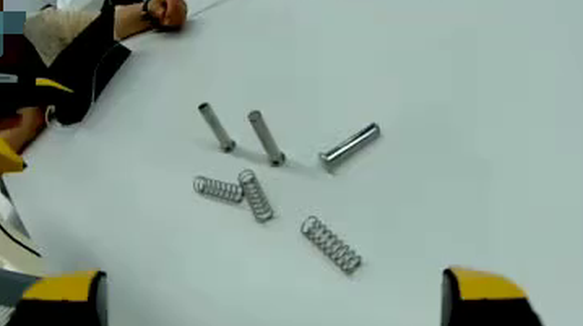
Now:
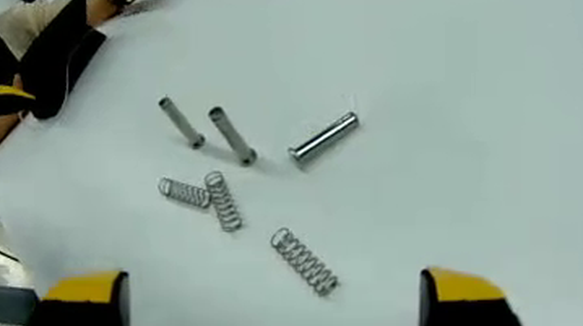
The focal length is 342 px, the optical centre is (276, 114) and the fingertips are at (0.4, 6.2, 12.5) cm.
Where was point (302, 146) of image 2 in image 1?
[332, 152]
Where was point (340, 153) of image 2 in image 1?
[364, 159]
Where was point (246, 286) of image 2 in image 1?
[277, 268]
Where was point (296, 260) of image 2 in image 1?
[324, 244]
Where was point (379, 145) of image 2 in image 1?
[398, 153]
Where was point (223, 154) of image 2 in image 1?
[254, 157]
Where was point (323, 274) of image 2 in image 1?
[349, 255]
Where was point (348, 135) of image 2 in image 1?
[371, 144]
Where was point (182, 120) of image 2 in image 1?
[217, 125]
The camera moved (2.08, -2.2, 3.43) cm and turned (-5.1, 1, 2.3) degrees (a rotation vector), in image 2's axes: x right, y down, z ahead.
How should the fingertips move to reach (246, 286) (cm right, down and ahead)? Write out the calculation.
Same point in image 1: (277, 268)
Lens distortion: too large to triangulate
Estimated depth ~ 20.5 cm
Right of the camera ~ -2.0 cm
Down from the camera ~ 11.3 cm
Offset = (right, down, depth) - fingertips = (-2.0, 11.3, 20.5) - (0.4, 6.2, 12.5) = (-2.4, 5.1, 8.0) cm
Would the fingertips close on that exact spot? no
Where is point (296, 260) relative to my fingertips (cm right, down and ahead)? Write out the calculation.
Same point in image 1: (324, 244)
Lens distortion: small
Corrected for the turn = (324, 244) rotated by (5.1, -1, -2.3) degrees = (321, 208)
Disparity in y = 208 - 260 = -52 px
Pixels from centre = 208 - 114 = 94 px
Depth = (focal length * move down - pixels from centre * move ahead) / disparity = (342 * (-2.2) - 94 * 3.43) / (-52) = (-752.4 - 322.42) / (-52) = -1074.82 / (-52) = 20.7 cm
Right of the camera ~ 1.3 cm
Down from the camera ~ 9.4 cm
Offset = (right, down, depth) - fingertips = (1.3, 9.4, 20.7) - (0.4, 6.2, 12.5) = (0.9, 3.2, 8.2) cm
Would the fingertips close on that exact spot? no
